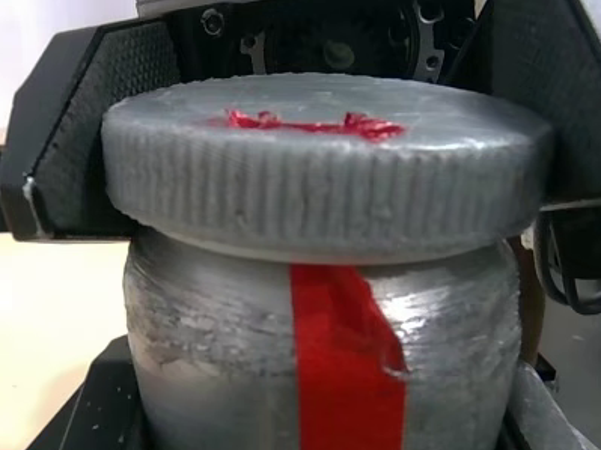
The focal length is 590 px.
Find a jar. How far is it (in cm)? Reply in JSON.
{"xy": [321, 441], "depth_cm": 5.8}
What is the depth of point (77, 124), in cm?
6.4
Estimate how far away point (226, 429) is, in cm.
6.0
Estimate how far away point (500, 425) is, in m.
0.066
